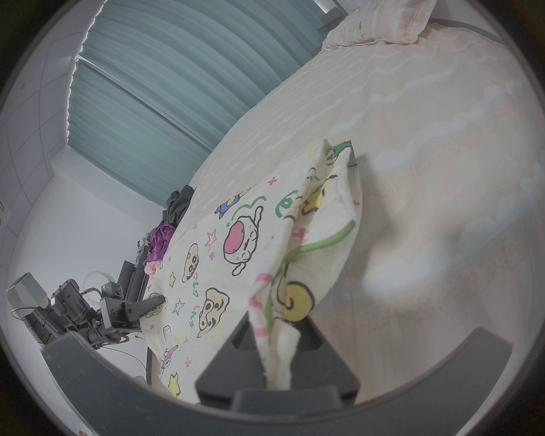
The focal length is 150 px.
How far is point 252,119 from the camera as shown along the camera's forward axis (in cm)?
59.0

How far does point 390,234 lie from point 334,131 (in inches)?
5.13

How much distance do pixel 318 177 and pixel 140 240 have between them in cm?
295.3

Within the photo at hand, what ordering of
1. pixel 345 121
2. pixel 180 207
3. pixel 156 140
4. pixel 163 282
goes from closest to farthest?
pixel 345 121, pixel 163 282, pixel 180 207, pixel 156 140

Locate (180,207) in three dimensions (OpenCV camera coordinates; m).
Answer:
(-0.397, -0.046, 0.577)

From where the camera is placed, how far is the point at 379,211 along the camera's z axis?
0.08 metres

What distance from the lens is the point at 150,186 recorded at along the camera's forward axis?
186.7 cm

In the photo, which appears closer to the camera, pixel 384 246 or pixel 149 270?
pixel 384 246

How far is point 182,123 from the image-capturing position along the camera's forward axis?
1.24 m

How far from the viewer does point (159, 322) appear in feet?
0.53

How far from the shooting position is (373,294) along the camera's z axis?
0.201ft

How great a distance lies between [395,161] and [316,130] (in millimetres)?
120

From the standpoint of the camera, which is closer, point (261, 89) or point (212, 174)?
point (212, 174)

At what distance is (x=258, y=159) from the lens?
0.855 ft

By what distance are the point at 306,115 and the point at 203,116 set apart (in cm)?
152.7

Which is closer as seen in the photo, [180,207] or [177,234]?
[177,234]

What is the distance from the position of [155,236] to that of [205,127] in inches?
51.53

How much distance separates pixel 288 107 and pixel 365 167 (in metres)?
0.32

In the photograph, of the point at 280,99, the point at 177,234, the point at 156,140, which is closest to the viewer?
the point at 280,99

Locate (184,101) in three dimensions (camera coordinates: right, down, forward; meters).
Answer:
(-0.859, -1.150, 1.068)

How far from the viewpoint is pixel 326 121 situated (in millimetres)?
164

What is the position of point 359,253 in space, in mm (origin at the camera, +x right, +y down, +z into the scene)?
(51, 20, 77)

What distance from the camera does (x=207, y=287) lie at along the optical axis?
0.12m
